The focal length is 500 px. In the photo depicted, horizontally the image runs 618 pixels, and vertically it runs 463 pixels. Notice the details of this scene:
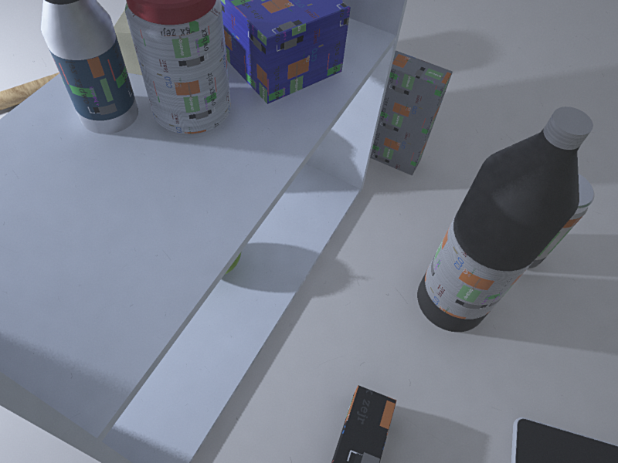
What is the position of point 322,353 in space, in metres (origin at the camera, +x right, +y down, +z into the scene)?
(0.016, 0.144, 0.590)

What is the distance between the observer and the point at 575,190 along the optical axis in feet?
1.371

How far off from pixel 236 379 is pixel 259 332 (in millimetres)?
60

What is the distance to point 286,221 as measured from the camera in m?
0.678

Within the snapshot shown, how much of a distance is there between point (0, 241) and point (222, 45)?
211 millimetres

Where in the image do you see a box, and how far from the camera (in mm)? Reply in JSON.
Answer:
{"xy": [285, 42], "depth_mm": 401}

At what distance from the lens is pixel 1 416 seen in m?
0.532

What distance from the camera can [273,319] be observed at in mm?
600

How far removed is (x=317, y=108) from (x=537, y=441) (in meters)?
0.423

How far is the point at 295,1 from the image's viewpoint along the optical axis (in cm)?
41.6

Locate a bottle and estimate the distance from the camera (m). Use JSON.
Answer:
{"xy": [505, 222], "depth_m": 0.430}

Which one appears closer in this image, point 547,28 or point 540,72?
point 540,72

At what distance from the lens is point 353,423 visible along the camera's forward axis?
511 millimetres

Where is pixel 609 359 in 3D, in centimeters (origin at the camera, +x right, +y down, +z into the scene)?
(36.2, 15.5, 60.6)

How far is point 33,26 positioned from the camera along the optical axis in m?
0.887

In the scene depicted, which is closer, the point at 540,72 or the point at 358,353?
the point at 358,353

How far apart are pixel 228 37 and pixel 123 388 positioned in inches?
11.97

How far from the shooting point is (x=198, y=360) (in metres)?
0.567

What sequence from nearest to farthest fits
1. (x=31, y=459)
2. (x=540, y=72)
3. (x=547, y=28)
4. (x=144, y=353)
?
1. (x=144, y=353)
2. (x=31, y=459)
3. (x=540, y=72)
4. (x=547, y=28)
